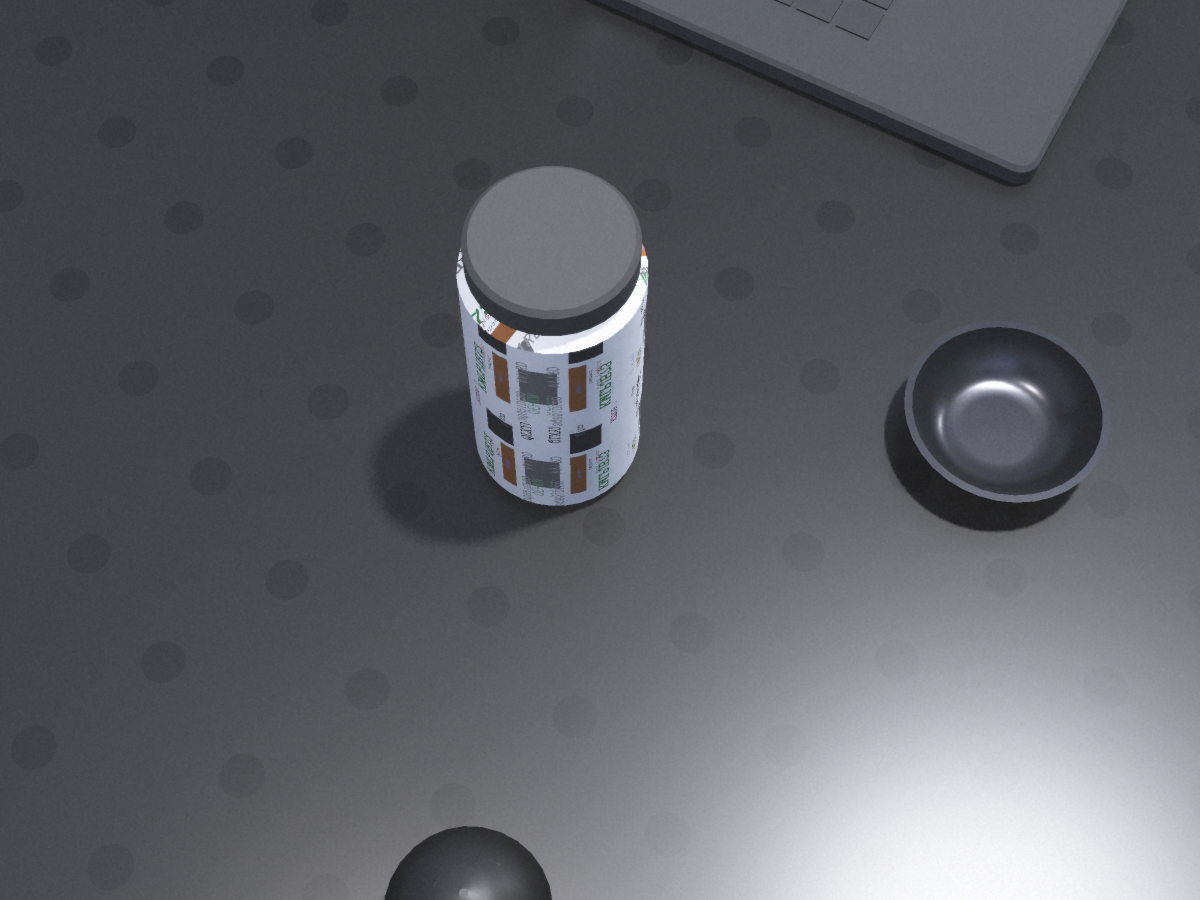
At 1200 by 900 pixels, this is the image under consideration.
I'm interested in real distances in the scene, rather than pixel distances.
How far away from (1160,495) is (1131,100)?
0.624 ft

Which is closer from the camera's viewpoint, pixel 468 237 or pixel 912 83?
pixel 468 237

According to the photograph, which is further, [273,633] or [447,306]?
[447,306]

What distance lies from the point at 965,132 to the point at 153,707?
40.5 centimetres

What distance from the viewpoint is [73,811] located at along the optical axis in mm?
662

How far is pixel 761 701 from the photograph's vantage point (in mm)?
682

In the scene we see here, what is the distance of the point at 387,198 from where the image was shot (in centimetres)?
78.0

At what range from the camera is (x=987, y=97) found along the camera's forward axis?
79.0 cm

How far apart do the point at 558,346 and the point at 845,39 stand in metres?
0.275

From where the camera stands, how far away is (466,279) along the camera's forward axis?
60.6 centimetres

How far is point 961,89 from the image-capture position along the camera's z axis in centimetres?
79.2

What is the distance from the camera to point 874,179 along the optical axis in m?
0.786

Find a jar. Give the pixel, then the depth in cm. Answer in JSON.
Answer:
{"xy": [554, 332], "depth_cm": 59.7}

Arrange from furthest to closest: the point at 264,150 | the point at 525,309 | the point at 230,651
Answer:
the point at 264,150 > the point at 230,651 > the point at 525,309

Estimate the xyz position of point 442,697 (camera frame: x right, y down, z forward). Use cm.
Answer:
(-5.8, 9.1, 68.2)

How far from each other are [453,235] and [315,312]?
0.218 feet

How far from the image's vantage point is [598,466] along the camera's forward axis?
2.261 feet

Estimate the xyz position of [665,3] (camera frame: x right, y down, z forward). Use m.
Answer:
(0.029, -0.196, 0.812)
